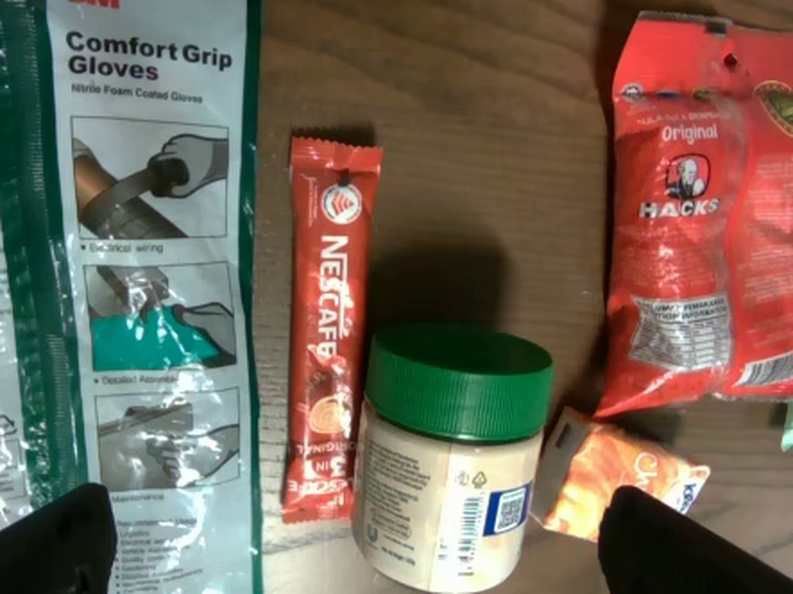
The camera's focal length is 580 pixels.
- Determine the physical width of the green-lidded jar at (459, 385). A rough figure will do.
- 6 centimeters.
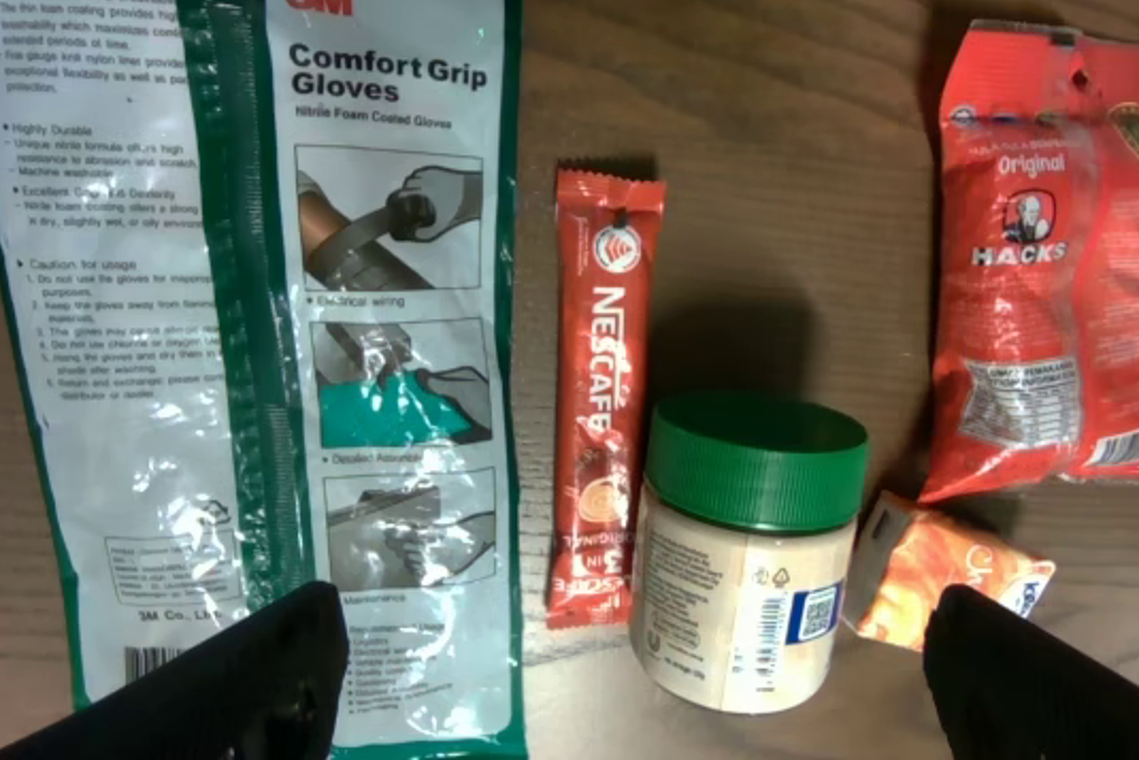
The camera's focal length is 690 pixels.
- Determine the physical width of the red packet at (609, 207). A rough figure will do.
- 3 centimeters.
